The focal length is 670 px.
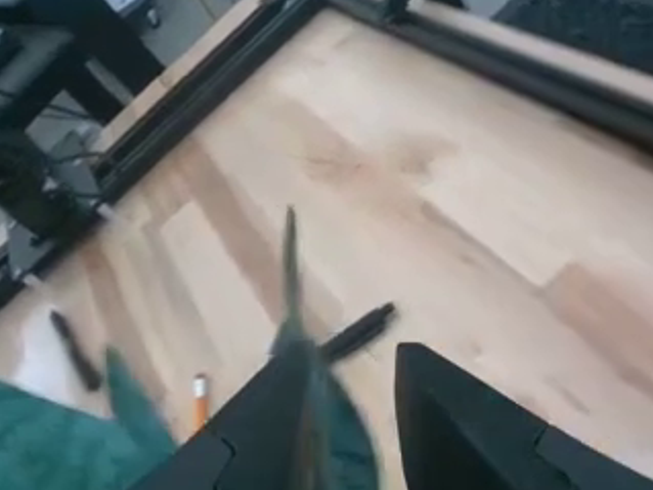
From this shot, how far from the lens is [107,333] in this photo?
561 millimetres

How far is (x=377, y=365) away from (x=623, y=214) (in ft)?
0.52

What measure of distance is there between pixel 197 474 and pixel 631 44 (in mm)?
874

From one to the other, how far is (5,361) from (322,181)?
36.4 cm

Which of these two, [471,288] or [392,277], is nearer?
[471,288]

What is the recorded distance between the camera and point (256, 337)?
1.506 ft

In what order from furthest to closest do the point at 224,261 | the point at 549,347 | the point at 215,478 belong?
the point at 224,261
the point at 549,347
the point at 215,478

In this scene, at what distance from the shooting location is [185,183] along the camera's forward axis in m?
0.64

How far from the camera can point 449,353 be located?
369 mm

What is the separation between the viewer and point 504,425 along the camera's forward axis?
7.6cm

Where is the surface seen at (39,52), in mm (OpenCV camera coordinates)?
(-455, -305, 1029)

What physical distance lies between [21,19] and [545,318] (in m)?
1.03

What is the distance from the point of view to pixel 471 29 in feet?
1.68

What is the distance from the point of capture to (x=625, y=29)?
831 millimetres

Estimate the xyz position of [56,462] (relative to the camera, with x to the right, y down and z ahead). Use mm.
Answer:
(-79, 63, 188)

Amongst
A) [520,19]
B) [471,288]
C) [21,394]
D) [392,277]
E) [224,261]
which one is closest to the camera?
[21,394]

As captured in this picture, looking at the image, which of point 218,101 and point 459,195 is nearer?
point 459,195

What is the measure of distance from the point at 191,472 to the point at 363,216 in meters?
0.41

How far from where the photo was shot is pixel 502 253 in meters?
0.39

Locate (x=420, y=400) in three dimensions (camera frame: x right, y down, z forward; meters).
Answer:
(0.013, 0.022, 0.095)

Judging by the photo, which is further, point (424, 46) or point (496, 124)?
point (424, 46)

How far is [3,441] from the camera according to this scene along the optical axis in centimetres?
18.4

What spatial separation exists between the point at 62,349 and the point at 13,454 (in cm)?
42.8
